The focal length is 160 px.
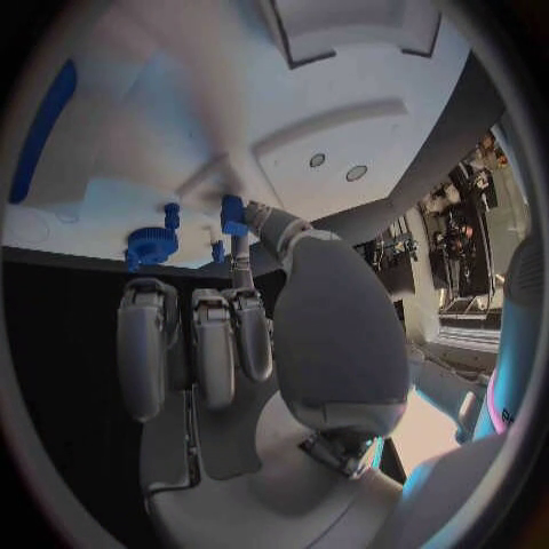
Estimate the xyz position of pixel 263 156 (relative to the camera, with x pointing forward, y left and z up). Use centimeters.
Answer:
(9.1, 0.5, 6.3)

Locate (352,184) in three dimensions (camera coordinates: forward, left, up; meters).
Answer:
(0.143, -0.090, 0.078)

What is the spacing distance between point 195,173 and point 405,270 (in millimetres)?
1567

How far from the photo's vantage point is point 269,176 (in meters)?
0.110

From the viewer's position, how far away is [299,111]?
7.0 centimetres

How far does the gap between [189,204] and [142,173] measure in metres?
0.046

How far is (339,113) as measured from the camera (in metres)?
0.070

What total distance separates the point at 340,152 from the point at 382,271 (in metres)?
1.450

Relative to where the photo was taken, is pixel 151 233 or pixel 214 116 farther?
pixel 151 233

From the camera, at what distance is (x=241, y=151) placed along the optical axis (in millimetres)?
91

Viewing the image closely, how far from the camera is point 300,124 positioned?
0.253 feet

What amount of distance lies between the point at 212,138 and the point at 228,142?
1.0 centimetres

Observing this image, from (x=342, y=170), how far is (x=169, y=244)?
0.192m

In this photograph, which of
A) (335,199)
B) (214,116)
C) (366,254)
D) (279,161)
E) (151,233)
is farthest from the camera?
(366,254)

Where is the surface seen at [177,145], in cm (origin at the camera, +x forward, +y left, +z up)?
(7.0, 5.5, 6.2)

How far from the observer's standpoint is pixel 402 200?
219 mm

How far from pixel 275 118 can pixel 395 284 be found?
151.0 centimetres

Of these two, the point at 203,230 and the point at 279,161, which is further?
the point at 203,230

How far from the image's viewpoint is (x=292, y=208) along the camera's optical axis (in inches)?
6.81

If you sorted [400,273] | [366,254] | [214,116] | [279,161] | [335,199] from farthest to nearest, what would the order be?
1. [400,273]
2. [366,254]
3. [335,199]
4. [279,161]
5. [214,116]

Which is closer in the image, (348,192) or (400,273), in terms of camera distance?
(348,192)

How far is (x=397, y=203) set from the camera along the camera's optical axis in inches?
8.98

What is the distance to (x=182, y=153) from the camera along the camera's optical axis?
77 mm
